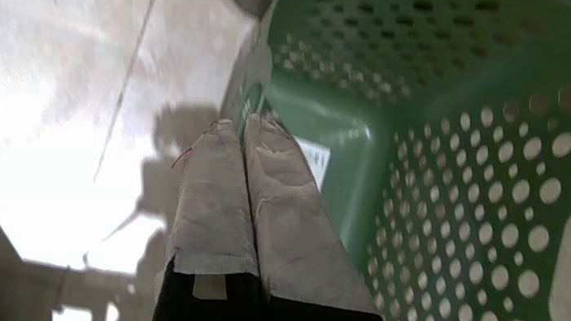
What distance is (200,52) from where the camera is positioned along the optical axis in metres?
0.670

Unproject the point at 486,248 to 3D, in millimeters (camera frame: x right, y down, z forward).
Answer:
(177, 79, 509)

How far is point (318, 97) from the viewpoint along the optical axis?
2.262ft

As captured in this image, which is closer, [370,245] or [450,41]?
[450,41]

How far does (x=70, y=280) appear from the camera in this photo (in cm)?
59.9

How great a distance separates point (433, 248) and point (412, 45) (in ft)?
0.692

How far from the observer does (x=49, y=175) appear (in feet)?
1.964

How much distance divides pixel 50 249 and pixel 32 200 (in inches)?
2.48

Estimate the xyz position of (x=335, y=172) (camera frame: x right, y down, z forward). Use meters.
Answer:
(0.061, 0.016, 0.712)

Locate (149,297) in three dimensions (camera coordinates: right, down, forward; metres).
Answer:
(-0.169, 0.170, 0.626)

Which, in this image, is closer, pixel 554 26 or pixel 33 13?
pixel 554 26

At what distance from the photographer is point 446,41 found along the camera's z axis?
0.504 metres

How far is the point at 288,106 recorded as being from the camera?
2.271 ft

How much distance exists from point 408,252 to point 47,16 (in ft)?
1.692

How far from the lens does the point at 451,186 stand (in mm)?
580

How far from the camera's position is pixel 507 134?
52.5 centimetres

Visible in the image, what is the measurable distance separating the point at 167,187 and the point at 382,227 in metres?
0.273

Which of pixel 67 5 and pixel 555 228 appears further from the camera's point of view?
pixel 67 5

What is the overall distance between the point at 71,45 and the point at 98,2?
0.068 meters

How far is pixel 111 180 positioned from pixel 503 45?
441 mm

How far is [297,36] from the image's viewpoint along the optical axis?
1.780ft
